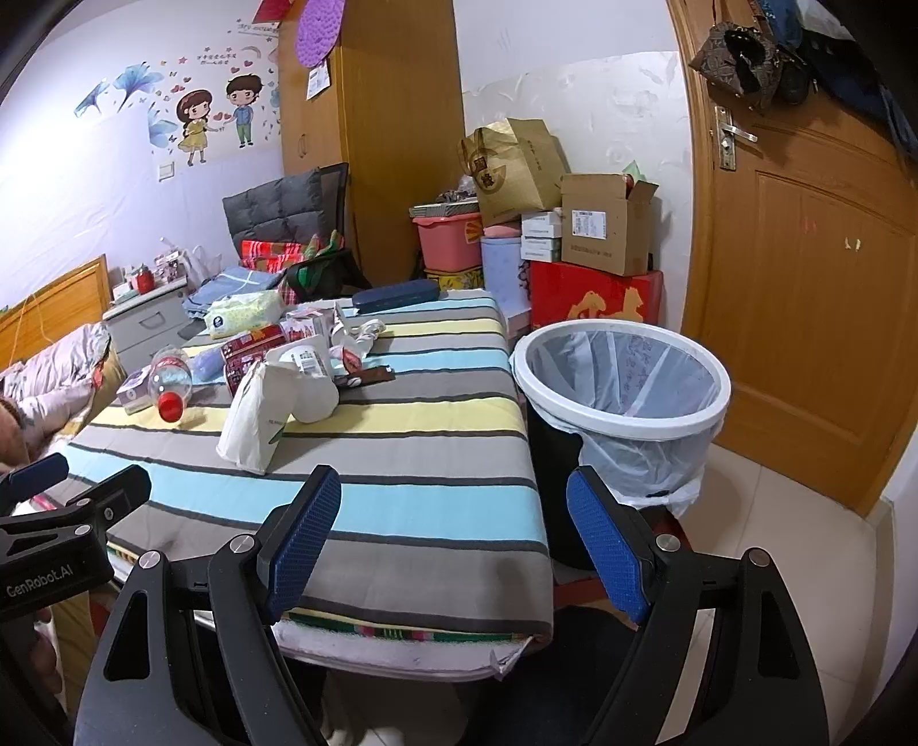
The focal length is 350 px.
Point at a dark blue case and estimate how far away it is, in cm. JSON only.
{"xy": [419, 291], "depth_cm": 56.4}
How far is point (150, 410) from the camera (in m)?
0.326
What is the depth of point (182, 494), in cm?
20.9
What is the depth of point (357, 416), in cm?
29.7
